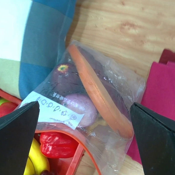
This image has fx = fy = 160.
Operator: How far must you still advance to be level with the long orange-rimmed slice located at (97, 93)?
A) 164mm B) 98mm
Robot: B) 98mm
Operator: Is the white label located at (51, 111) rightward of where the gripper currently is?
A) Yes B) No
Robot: B) No
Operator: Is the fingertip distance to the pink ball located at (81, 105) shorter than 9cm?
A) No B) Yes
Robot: A) No
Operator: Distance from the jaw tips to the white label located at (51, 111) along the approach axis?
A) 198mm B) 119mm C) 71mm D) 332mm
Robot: C) 71mm
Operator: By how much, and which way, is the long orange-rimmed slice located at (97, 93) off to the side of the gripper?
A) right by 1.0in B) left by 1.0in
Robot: A) right by 1.0in
